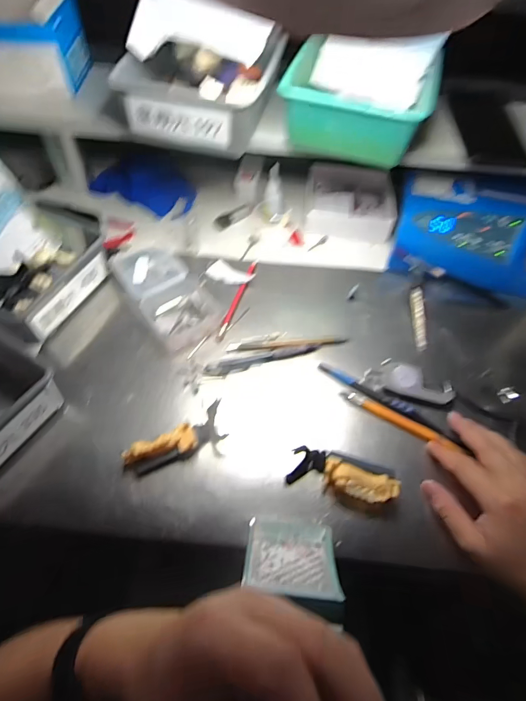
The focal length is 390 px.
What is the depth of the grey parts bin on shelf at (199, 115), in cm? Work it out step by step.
Edge pixels: (108, 78), (282, 57)
Physical size across the line of sight ≈ 20.2 cm
Size in pixels = √((282 - 108)² + (78 - 57)²) = 175 px
Distance from the camera = focal length · physical size / size in pixels = 390 · 20.2 / 175 = 45.0 cm
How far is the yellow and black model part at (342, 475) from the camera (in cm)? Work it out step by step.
Edge pixels: (292, 470), (399, 494)
Physical size across the line of sight ≈ 10.6 cm
Size in pixels = √((399 - 292)² + (494 - 470)²) = 110 px
Distance from the camera = focal length · physical size / size in pixels = 390 · 10.6 / 110 = 37.6 cm
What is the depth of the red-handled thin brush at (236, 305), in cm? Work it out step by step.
Edge pixels: (254, 262), (218, 341)
Physical size across the line of sight ≈ 11.4 cm
Size in pixels = √((254 - 218)² + (341 - 262)²) = 87 px
Distance from the camera = focal length · physical size / size in pixels = 390 · 11.4 / 87 = 51.1 cm
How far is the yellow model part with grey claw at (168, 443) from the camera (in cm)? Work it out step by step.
Edge pixels: (123, 469), (214, 421)
Physical size across the line of sight ≈ 10.3 cm
Size in pixels = √((214 - 123)² + (469 - 421)²) = 103 px
Distance from the camera = focal length · physical size / size in pixels = 390 · 10.3 / 103 = 39.0 cm
